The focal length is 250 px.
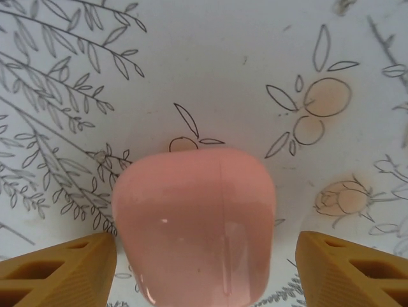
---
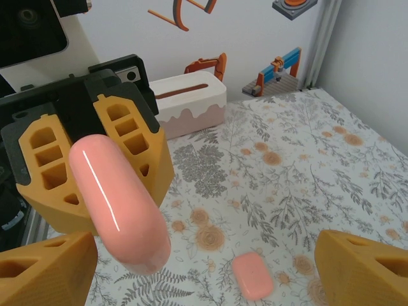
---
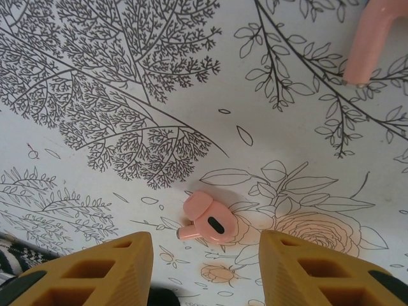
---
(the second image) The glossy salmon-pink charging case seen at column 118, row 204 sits 0.084 meters from the camera.
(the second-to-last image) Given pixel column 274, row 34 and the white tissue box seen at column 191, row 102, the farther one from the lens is pixel column 274, row 34.
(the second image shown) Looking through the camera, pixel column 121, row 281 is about 0.351 meters away.
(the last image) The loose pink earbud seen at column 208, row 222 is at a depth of 0.098 meters.
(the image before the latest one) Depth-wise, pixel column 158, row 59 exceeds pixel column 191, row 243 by 0.248 meters.
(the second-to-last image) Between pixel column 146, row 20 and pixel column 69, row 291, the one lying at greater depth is pixel column 146, row 20.
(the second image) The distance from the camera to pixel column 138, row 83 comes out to 0.175 meters.
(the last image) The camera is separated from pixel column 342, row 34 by 0.063 meters.
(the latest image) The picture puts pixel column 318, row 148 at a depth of 0.083 meters.
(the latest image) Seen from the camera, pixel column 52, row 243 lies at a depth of 0.164 meters.
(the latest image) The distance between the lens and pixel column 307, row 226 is 0.103 meters.
